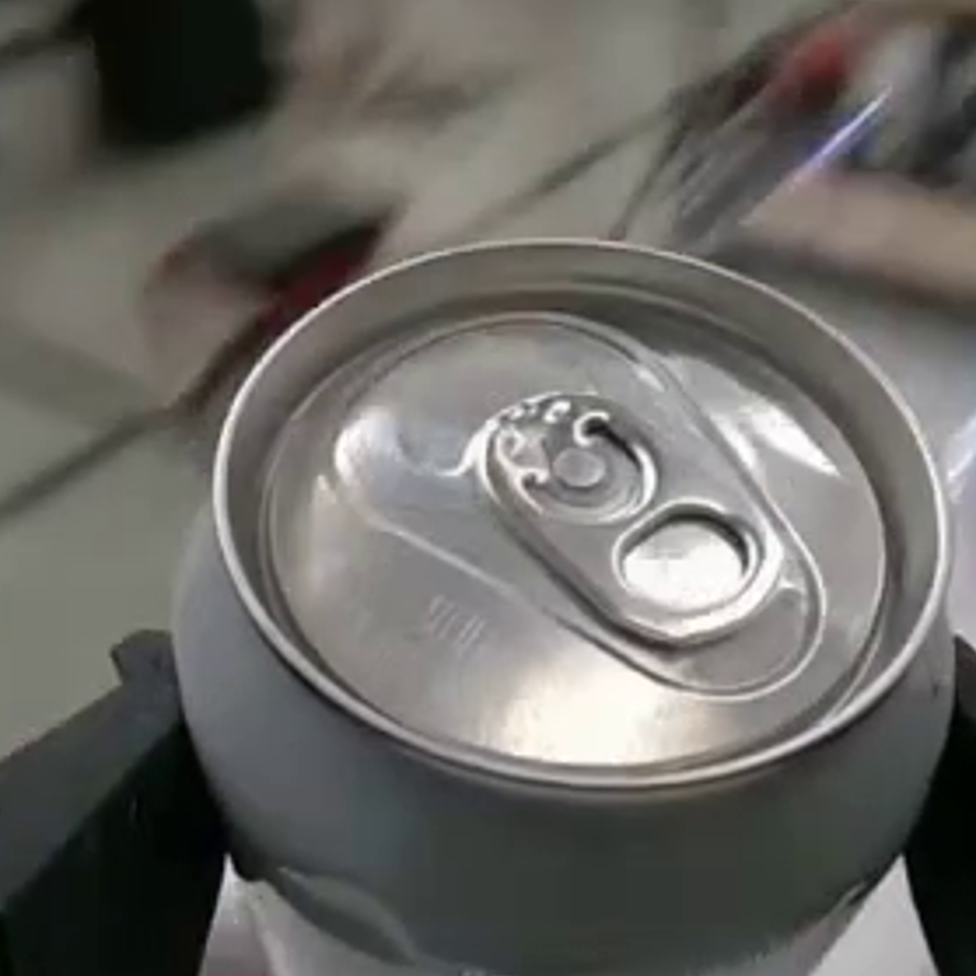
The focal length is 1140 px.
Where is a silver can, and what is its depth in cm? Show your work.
Position in the image: (564, 582)
Edges: (183, 680), (949, 680)
Span in the image = 949 - 183 = 766 px
Real span ≈ 5.6 cm
Depth = focal length * real span / span in the image = 1140 * 5.6 / 766 = 8.3 cm
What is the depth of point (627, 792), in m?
0.072
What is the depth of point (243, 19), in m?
3.463
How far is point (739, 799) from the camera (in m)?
0.073
